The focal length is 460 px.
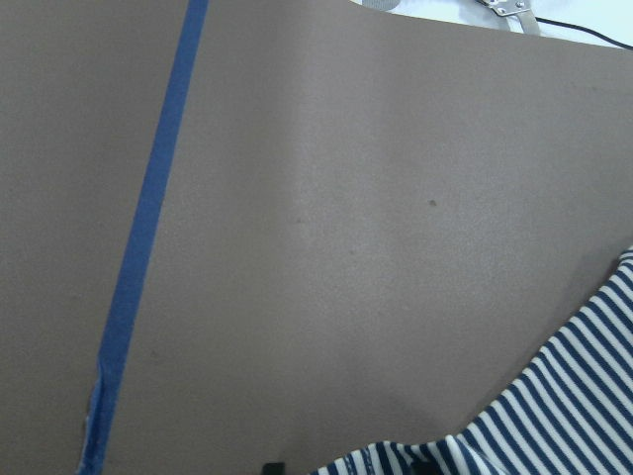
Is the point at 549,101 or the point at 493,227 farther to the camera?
the point at 549,101

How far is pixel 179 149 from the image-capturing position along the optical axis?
201mm

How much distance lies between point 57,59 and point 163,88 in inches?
2.01

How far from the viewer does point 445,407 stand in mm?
171

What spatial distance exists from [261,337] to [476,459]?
8.5cm

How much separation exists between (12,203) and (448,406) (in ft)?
0.614

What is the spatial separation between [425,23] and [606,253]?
15.1 cm

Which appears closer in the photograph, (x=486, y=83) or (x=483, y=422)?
(x=483, y=422)

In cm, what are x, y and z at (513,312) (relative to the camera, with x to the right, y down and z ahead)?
(8.1, 3.0, 19.0)

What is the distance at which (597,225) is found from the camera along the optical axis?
0.213 m

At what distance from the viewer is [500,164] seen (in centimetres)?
22.0

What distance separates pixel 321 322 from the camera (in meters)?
0.178

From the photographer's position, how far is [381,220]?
0.200 metres

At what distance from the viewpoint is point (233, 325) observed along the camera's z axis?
174 millimetres

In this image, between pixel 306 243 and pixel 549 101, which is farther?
pixel 549 101

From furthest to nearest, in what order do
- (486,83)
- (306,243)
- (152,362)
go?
(486,83), (306,243), (152,362)

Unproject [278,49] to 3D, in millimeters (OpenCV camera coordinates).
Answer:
(-19, -96, 231)

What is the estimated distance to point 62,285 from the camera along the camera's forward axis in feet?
0.565

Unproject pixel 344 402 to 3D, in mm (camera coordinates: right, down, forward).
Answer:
(10, 59, 168)

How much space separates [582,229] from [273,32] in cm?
17.8

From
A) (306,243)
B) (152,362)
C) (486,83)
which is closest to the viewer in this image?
(152,362)

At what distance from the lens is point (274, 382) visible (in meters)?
0.167

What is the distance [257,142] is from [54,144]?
86mm
